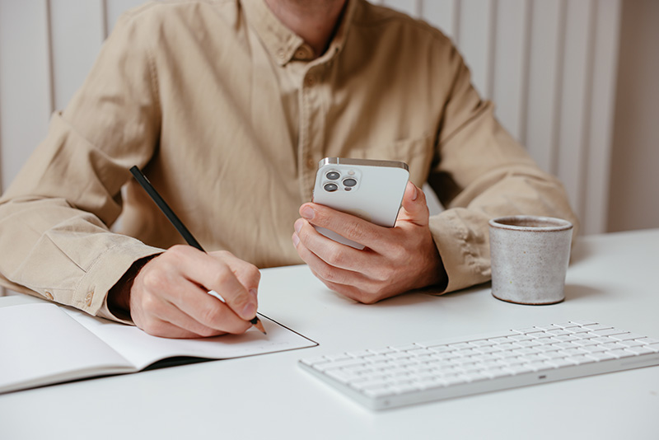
Operator: What would you say the width of the white smartphone is, in inches? Leave out the unit.
Robot: 2.7
Operator: Can you estimate how wide the black pencil at (178, 225) actually is, in inches? Leave out the unit.
Robot: 0.3
Operator: How much does the black pencil at (178, 225) measure along its longest side, in inches? Leave out the unit.
Robot: 6.7
Operator: What is the depth value of the black pencil at (178, 225), in inches? Leave out the unit.
Robot: 30.3
